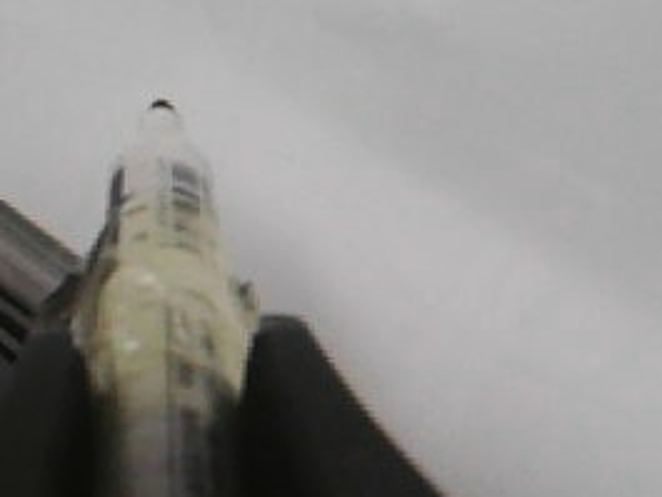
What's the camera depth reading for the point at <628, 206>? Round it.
0.23 meters from the camera.
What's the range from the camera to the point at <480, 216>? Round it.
The camera is 0.24 meters from the point at <480, 216>.
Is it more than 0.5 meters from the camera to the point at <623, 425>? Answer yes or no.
No.
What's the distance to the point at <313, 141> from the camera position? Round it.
The camera is 0.25 meters from the point at <313, 141>.
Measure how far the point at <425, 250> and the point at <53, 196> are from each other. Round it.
Roughly 0.10 meters.
